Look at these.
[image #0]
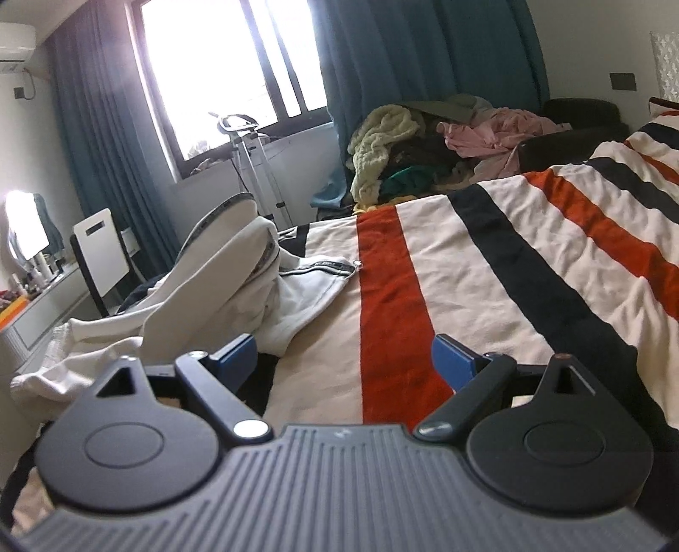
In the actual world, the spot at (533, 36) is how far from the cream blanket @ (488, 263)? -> About 194.2 centimeters apart.
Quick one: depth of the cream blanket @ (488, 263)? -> Somewhere near 45.2 centimeters.
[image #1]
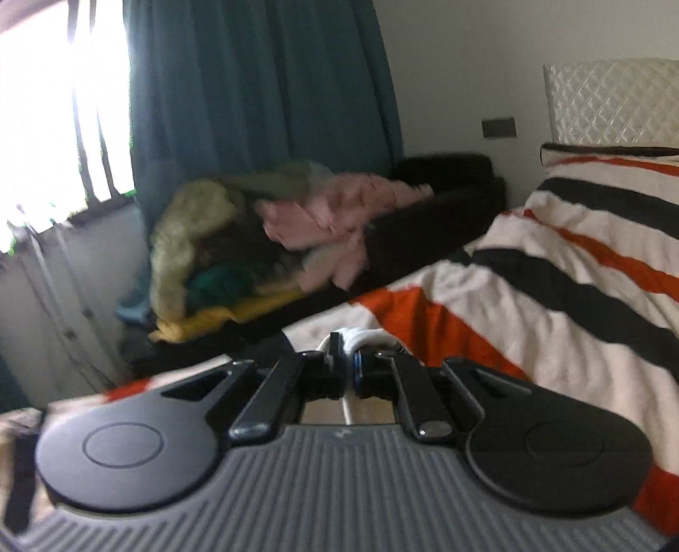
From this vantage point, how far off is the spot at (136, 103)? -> 107.3 centimeters from the camera.
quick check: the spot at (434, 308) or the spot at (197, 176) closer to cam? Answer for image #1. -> The spot at (434, 308), it seems.
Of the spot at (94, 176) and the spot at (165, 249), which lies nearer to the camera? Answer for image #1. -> The spot at (165, 249) is closer to the camera.
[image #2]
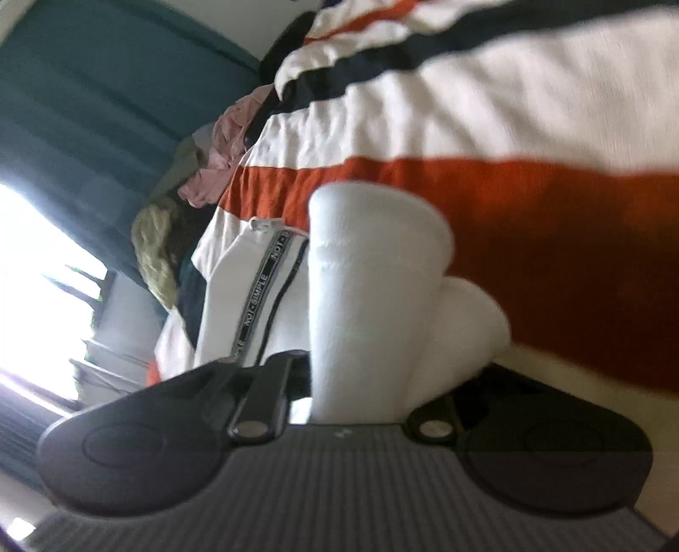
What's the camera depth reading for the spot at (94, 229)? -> Depth: 122.1 centimeters.
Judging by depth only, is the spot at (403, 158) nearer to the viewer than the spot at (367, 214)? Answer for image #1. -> no
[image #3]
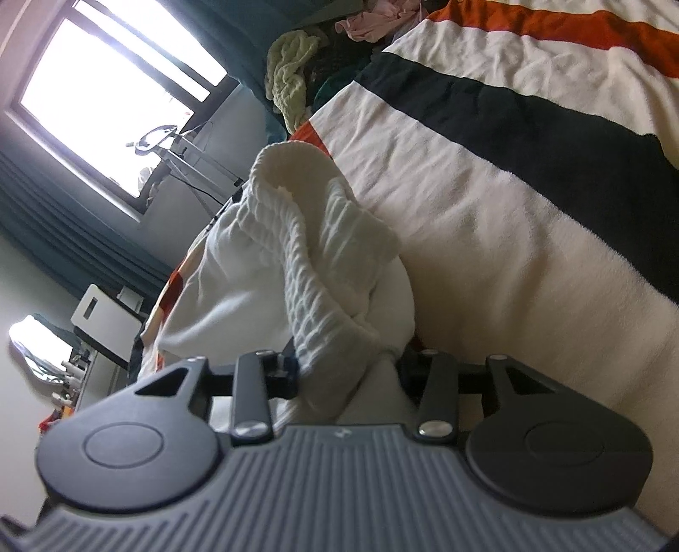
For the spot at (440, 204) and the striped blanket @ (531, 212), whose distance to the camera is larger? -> the spot at (440, 204)
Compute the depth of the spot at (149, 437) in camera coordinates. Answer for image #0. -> About 4.7 centimeters.
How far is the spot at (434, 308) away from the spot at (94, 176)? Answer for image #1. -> Just about 168.5 centimeters.
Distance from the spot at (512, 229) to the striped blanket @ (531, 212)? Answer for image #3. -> roughly 1.6 centimeters
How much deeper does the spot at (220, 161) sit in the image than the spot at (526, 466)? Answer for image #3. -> 157.4 centimeters behind.
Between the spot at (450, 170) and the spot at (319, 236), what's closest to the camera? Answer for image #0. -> Pretty sure it's the spot at (319, 236).
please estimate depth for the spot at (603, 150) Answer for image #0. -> The spot at (603, 150) sits about 58.2 centimeters away.
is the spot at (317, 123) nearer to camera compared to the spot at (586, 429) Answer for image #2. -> no
